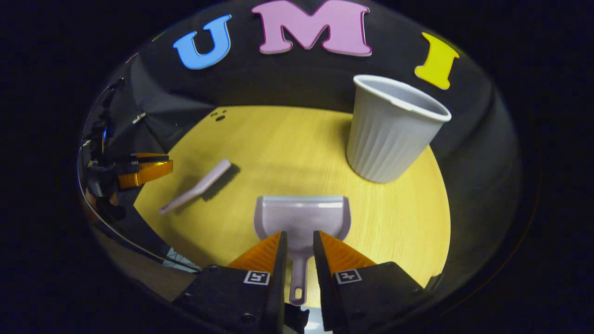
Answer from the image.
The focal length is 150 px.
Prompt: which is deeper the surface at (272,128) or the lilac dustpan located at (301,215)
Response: the surface at (272,128)

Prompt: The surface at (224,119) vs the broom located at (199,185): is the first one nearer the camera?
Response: no

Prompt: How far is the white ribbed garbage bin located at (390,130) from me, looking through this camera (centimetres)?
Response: 23.3 cm

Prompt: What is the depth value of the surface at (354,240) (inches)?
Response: 11.2 in

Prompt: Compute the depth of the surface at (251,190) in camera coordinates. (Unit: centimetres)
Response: 39.2 cm

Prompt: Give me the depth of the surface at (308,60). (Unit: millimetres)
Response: 374 mm

